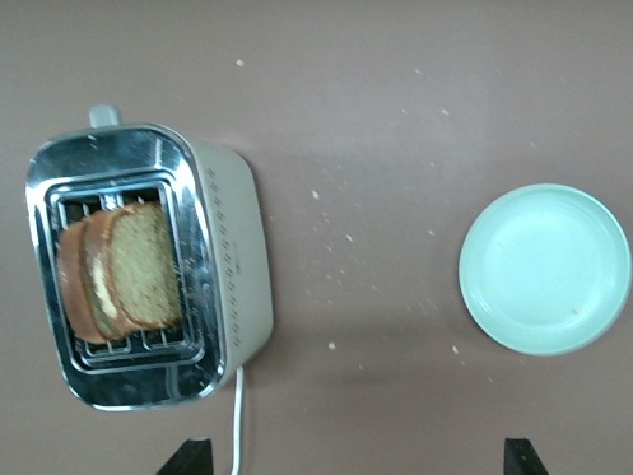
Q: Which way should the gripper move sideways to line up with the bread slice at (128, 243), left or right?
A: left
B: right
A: A: left
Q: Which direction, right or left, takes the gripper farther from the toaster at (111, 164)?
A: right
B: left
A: A: right
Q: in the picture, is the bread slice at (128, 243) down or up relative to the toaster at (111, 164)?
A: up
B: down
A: B: down
